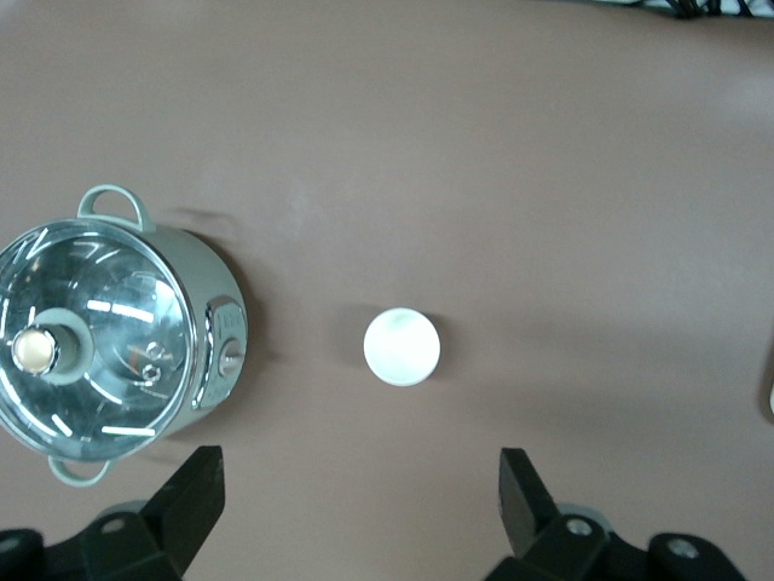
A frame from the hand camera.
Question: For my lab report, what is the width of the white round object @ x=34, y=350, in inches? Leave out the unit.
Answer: 1.5

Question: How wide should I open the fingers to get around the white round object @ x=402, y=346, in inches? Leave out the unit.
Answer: 3.0

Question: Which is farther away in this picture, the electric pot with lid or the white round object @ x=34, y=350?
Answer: electric pot with lid

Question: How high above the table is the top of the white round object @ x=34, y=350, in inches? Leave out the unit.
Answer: 7.4

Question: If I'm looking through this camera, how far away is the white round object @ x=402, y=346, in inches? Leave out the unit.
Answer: 19.2

